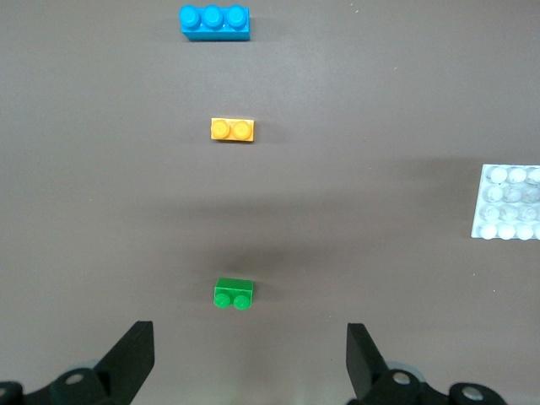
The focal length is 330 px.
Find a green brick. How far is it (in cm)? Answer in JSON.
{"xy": [234, 294], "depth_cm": 53.8}
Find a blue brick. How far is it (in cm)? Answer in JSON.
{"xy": [214, 22], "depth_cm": 43.8}
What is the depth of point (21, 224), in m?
0.547
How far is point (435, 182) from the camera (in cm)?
54.5
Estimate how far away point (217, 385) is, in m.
0.625
